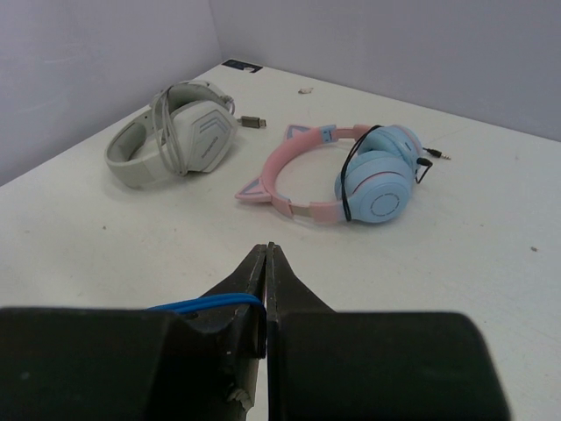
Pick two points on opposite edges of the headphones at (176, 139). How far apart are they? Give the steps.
Physical size ≈ 19.8 cm
Edge pixels: (130, 186), (223, 93)
Size in pixels = sqrt((223 - 130)^2 + (186 - 93)^2) = 132 px
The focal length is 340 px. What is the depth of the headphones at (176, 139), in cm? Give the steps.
Depth = focal length * physical size / size in pixels = 340 * 19.8 / 132 = 51.0 cm
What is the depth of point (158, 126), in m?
0.502
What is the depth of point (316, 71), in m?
0.697
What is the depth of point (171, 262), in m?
0.417
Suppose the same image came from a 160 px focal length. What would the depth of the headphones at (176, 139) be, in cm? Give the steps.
Depth = focal length * physical size / size in pixels = 160 * 19.8 / 132 = 24.0 cm
